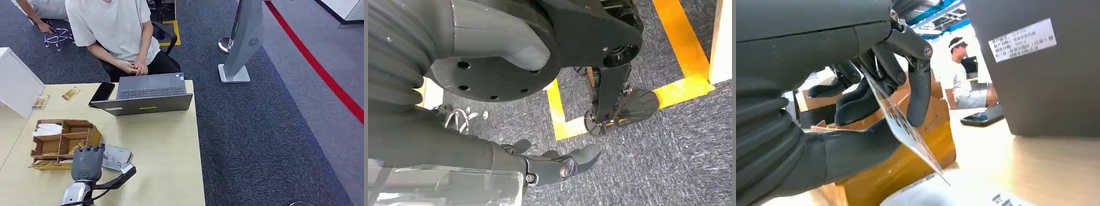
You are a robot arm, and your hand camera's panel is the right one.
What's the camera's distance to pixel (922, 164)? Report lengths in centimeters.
About 23.2 cm.
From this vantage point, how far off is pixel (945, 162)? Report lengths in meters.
0.265 m.
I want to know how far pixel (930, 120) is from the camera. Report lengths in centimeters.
24.2 cm.
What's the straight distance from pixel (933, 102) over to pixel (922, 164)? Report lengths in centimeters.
About 8.1 cm apart.
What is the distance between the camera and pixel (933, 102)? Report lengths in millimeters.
It's 246 mm away.
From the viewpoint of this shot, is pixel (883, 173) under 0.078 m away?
No
